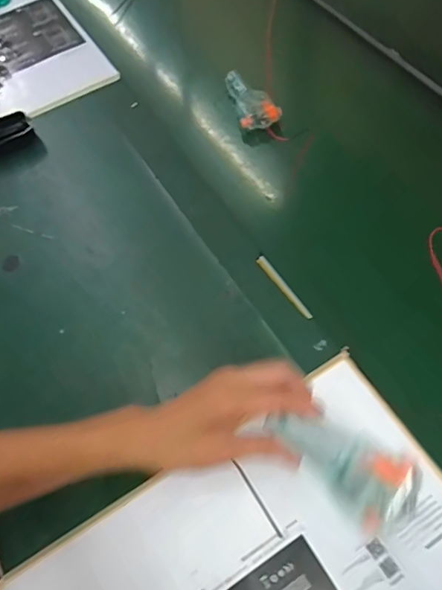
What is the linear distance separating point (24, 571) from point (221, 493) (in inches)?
7.64

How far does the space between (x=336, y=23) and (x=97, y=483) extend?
0.862 meters

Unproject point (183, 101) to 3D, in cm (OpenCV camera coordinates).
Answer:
(-5.7, -29.7, 70.4)

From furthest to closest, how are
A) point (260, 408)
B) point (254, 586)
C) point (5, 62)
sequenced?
point (5, 62), point (254, 586), point (260, 408)

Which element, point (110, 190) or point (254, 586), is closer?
point (254, 586)

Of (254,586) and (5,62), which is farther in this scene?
(5,62)

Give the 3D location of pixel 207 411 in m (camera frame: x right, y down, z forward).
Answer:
(-0.010, 0.089, 0.339)

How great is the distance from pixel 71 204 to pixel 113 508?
1.318 ft

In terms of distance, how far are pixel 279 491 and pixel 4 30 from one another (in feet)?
2.997

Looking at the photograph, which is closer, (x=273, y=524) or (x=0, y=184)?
(x=273, y=524)

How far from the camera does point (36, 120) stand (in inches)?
27.61

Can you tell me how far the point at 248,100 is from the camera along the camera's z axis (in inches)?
26.77

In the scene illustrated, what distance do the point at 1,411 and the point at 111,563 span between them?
0.203 meters

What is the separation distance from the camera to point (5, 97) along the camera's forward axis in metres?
0.756

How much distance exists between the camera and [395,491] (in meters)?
0.322

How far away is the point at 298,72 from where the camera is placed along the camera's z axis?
35.17 inches

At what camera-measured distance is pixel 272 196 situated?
2.040 ft

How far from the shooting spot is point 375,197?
884 mm

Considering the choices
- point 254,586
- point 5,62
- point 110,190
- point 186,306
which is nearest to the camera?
point 254,586

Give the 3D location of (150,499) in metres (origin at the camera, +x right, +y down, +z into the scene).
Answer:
(-0.067, 0.197, 0.425)

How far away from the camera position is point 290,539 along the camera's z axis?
15.67 inches

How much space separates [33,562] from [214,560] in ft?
0.558

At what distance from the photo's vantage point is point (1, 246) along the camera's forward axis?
601 mm
